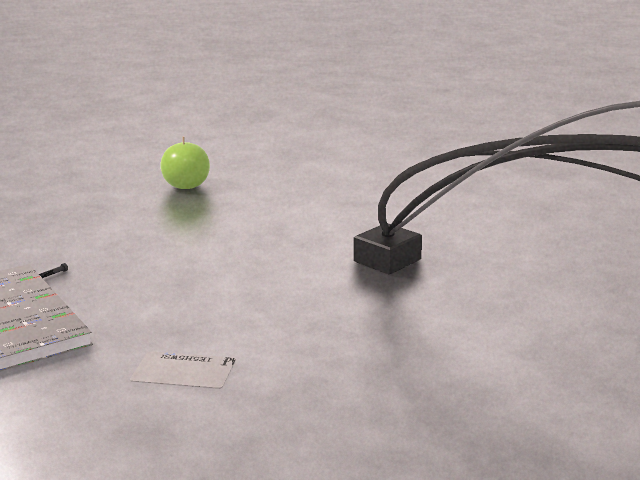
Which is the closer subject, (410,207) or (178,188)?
(410,207)

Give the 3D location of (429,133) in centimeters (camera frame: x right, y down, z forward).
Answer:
(17.3, -16.8, 158.6)

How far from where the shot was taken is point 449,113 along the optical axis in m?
1.690

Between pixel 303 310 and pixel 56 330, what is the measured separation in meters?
0.245

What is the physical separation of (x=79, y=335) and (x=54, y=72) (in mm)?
1155

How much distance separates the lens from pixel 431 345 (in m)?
0.957

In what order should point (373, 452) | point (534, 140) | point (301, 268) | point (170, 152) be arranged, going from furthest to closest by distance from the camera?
point (170, 152)
point (301, 268)
point (534, 140)
point (373, 452)

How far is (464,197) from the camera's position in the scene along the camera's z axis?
1.322 meters

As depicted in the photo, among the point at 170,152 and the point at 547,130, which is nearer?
the point at 547,130

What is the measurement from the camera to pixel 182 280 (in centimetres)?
109.6

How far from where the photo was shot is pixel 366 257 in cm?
111.8

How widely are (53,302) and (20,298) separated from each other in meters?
0.037

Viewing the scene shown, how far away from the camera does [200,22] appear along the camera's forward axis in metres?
2.447

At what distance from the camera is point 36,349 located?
3.070 feet

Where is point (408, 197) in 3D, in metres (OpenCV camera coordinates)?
(0.117, -0.056, 1.324)

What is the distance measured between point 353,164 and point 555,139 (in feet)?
1.852

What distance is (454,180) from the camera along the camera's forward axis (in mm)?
1008
